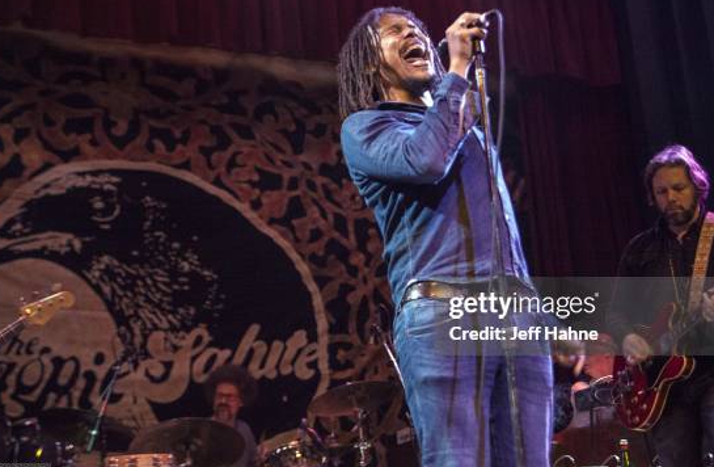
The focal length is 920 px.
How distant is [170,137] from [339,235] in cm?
132

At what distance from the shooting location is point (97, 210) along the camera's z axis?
583cm

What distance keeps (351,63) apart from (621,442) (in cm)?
334

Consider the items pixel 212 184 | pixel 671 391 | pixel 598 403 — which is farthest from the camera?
pixel 212 184

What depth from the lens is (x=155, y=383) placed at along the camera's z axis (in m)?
5.72

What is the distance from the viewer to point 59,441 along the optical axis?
4.77 meters

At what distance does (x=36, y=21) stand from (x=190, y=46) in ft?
3.22

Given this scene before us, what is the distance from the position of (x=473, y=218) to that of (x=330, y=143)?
180 inches

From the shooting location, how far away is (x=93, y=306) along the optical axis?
571cm

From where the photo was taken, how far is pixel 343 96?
2422 millimetres

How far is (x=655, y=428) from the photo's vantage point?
11.5ft

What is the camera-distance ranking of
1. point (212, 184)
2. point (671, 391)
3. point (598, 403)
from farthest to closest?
point (212, 184)
point (598, 403)
point (671, 391)

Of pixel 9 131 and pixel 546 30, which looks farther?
pixel 546 30

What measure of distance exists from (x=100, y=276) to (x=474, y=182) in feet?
13.6

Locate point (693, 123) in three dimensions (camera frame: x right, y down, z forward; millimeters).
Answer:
(2405, -782, 6546)

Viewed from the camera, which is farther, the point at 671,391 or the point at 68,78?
the point at 68,78

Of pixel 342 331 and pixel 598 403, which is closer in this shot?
pixel 598 403

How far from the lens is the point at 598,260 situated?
684 cm

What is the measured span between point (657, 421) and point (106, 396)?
2747 millimetres

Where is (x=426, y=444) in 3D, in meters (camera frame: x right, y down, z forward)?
(0.14, 0.43, 1.87)

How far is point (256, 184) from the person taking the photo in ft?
20.4

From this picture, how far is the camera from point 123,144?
5973 mm

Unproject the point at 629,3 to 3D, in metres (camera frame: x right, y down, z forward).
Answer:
(2.09, -1.76, 7.01)
